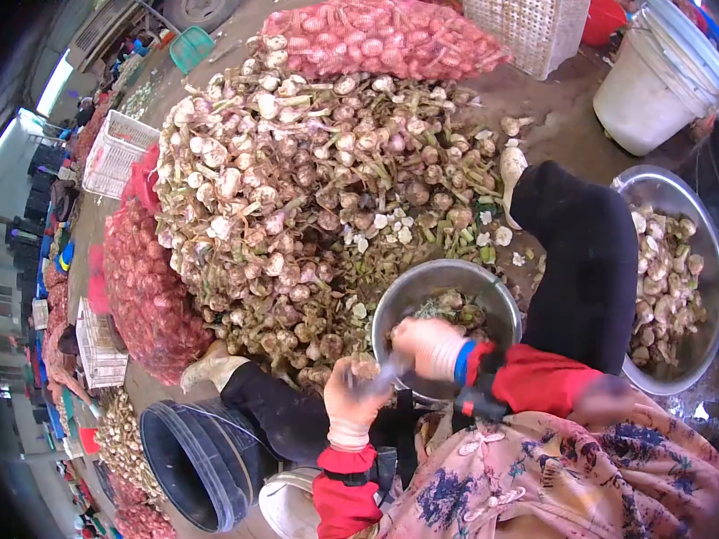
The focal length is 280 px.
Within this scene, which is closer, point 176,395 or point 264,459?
point 264,459

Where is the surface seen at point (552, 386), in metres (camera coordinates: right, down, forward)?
(0.218, 0.133, 0.241)

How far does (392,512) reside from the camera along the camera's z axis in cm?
21.2

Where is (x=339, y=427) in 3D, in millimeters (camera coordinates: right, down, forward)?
(-31, 214, 336)

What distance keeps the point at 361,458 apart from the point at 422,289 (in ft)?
1.469

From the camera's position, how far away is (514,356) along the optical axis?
0.314 metres

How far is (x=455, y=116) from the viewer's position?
28.93 inches

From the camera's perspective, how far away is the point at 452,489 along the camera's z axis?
205 mm

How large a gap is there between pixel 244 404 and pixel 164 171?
63.0 cm

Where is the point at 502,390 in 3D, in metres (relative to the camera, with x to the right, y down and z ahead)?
(0.172, 0.148, 0.284)

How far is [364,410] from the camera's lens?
1.073 feet

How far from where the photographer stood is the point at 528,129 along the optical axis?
68.9 centimetres

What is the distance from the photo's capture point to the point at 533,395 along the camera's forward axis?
25.1cm

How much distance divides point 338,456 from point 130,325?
2.700ft

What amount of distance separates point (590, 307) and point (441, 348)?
21.3cm

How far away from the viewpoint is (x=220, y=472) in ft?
1.346

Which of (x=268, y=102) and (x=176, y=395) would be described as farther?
(x=176, y=395)

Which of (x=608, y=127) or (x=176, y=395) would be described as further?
(x=176, y=395)

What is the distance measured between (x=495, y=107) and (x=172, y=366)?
136.0 cm

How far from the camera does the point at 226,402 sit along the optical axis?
62.5cm

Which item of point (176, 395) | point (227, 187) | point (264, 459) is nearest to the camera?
point (227, 187)

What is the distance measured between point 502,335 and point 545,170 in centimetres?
38.2

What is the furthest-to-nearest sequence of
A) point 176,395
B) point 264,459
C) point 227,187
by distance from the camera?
point 176,395 → point 264,459 → point 227,187
